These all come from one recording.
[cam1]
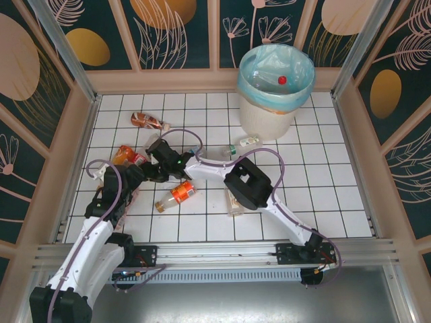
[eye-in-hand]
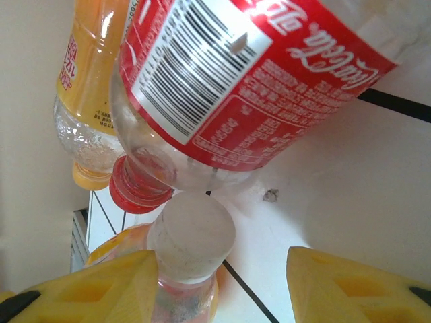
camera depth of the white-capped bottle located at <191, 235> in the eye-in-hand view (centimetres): 9.3
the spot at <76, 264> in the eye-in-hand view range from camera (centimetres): 44.1
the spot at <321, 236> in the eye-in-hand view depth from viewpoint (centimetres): 9.7
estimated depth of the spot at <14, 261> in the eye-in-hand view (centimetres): 41.1
